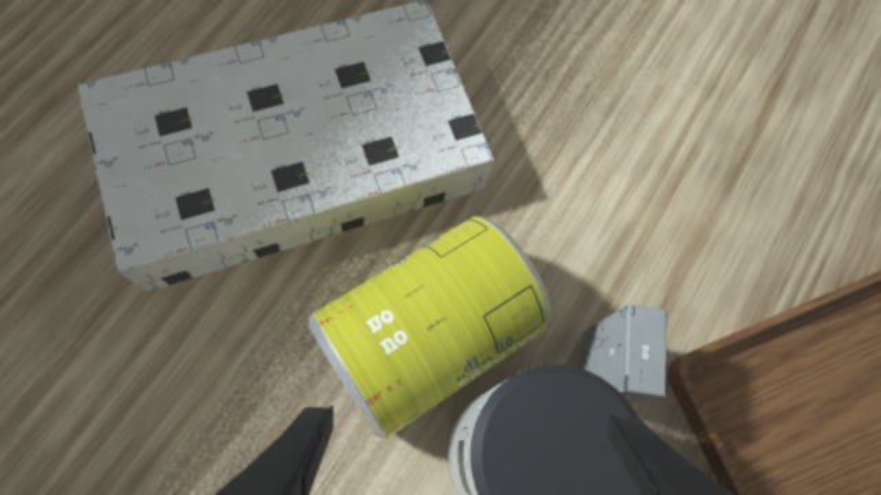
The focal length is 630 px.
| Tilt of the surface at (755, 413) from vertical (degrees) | 90° |
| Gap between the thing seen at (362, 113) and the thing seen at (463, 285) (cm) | 2.9 cm |
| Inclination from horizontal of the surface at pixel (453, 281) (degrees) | 10° |
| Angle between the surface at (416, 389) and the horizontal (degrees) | 47° |
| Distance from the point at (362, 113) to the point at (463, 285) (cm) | 12.6 cm |
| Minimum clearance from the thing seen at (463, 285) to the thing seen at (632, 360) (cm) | 3.0 cm |
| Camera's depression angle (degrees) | 71° |
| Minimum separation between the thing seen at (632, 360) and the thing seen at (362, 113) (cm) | 10.9 cm |
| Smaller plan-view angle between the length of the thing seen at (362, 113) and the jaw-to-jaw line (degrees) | 22° |
